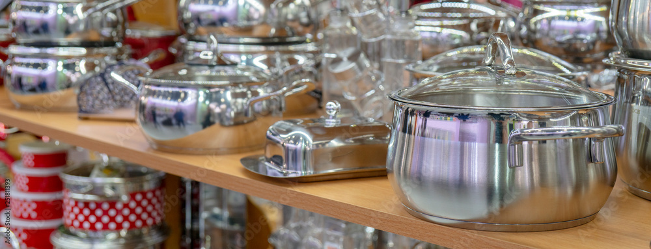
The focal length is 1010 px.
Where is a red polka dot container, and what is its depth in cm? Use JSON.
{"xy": [112, 199], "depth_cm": 179.1}
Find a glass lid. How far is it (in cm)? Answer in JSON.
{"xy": [500, 88], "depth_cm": 111.3}
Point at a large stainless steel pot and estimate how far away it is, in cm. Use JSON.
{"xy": [502, 149], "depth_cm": 104.5}
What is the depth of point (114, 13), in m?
2.009
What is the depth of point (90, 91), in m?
1.832
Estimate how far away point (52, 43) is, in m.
1.980
